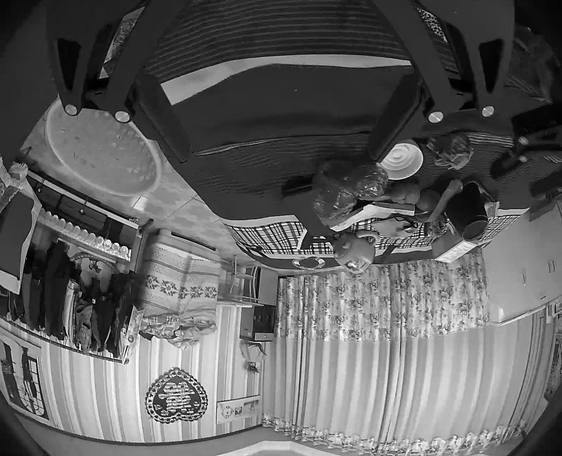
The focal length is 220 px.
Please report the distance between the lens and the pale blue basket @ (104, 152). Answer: Roughly 1 foot
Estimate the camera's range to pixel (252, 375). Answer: Roughly 8 feet
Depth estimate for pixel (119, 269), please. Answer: Roughly 5 feet
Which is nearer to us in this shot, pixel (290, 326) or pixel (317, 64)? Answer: Pixel (317, 64)
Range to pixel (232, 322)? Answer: Roughly 9 feet
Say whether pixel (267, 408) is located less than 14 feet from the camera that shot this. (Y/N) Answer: Y
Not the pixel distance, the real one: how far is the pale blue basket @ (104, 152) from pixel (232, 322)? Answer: Roughly 9 feet
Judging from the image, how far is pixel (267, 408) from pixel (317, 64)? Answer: Roughly 12 feet
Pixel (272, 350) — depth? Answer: Roughly 9 feet
